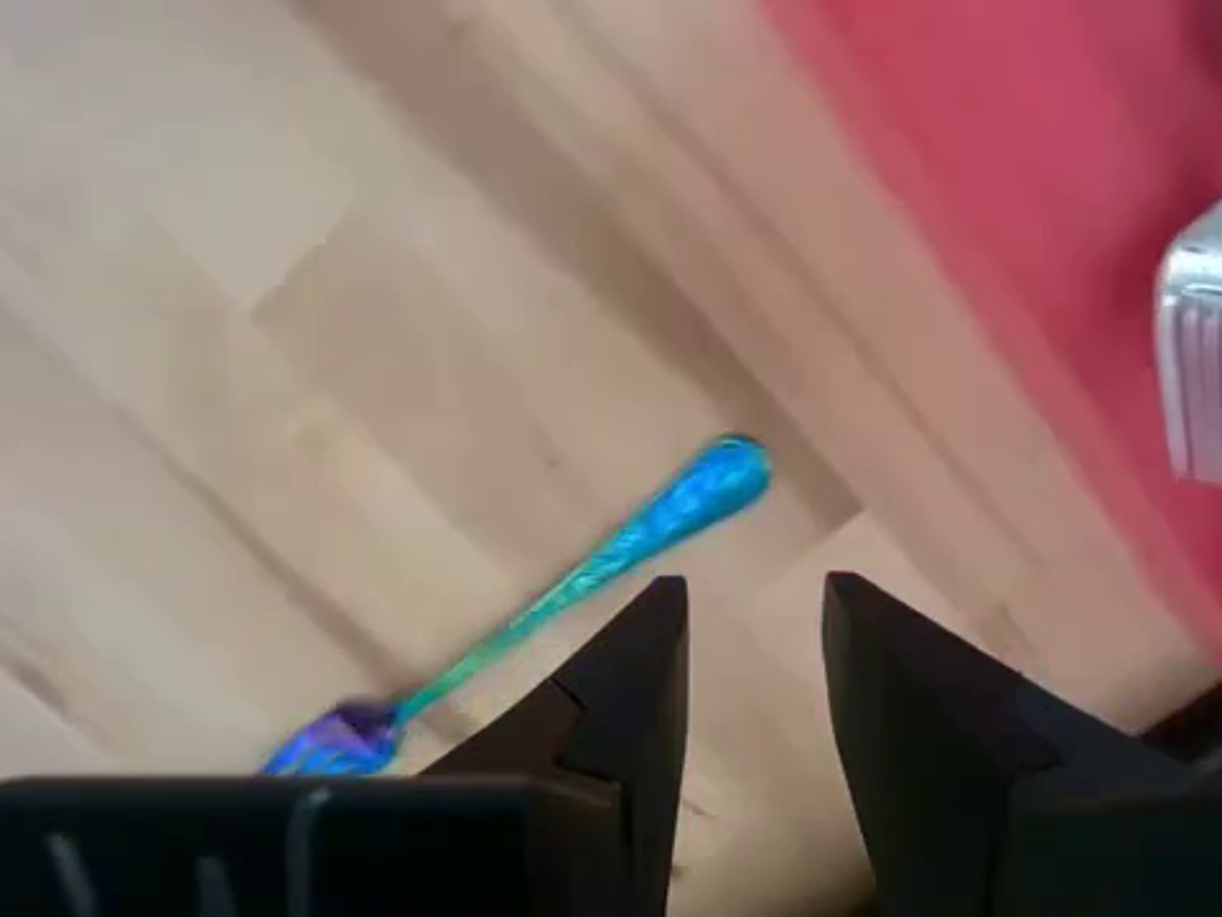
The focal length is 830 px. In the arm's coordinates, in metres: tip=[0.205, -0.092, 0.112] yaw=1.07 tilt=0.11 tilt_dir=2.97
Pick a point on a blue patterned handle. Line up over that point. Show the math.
Blue patterned handle: at (719, 485)
Going straight down, the gripper lands at: (740, 421)
Error right in the image: about -0.006 m
Error up in the image: about -0.018 m
Image right, in the arm's axes = (cos(yaw), sin(yaw)) = (cos(1.07), sin(1.07)) = (0.480, 0.877)
Image up, in the arm's axes = (-sin(yaw), cos(yaw)) = (-0.877, 0.480)
Move = error right * image right + error up * image up = -0.006 * (0.480, 0.877) + (-0.018) * (-0.877, 0.480) = (0.013, -0.014) m
New position = tip + move = (0.205, -0.092) + (0.013, -0.014) = (0.218, -0.106) m
Length of the move = sqrt(0.013^2 + (-0.014)^2) = 0.019 m
Already lined up (within 0.02 m)? 0.019 < 0.02, so yes
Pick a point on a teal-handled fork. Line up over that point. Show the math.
Teal-handled fork: at (344, 742)
Going straight down, the gripper lands at: (740, 421)
Error right in the image: about -0.119 m
Error up in the image: about -0.101 m
Image right, in the arm's axes = (cos(yaw), sin(yaw)) = (cos(1.07), sin(1.07)) = (0.480, 0.877)
Image up, in the arm's axes = (-sin(yaw), cos(yaw)) = (-0.877, 0.480)
Move = error right * image right + error up * image up = -0.119 * (0.480, 0.877) + (-0.101) * (-0.877, 0.480) = (0.031, -0.153) m
New position = tip + move = (0.205, -0.092) + (0.031, -0.153) = (0.236, -0.245) m
Length of the move = sqrt(0.031^2 + (-0.153)^2) = 0.156 m
Already lined up (within 0.02 m)? 0.156 >= 0.02, so no
